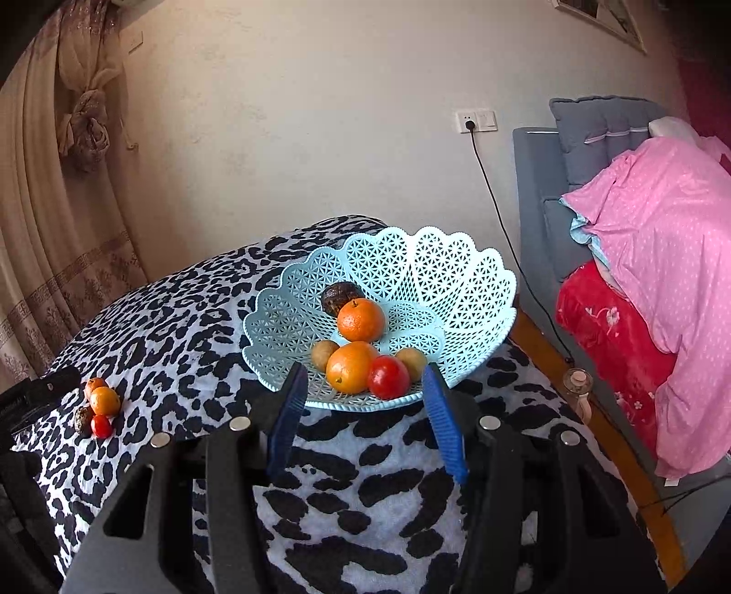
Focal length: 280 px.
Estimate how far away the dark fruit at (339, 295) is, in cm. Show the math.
True size ≈ 3.8 cm
Edges: (322, 308), (355, 284)
Apparent size = √((355 - 322)² + (308 - 284)²) = 41 px
Distance from the camera = focal length · true size / apparent size = 280 · 3.8 / 41 = 26.0 cm
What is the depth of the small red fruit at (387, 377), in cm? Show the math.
True size ≈ 2.7 cm
Edges: (368, 373), (410, 383)
Apparent size = √((410 - 368)² + (383 - 373)²) = 43 px
Distance from the camera = focal length · true size / apparent size = 280 · 2.7 / 43 = 17.6 cm
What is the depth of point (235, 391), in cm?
22.5
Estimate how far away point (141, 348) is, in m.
0.308
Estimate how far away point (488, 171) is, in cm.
98.9
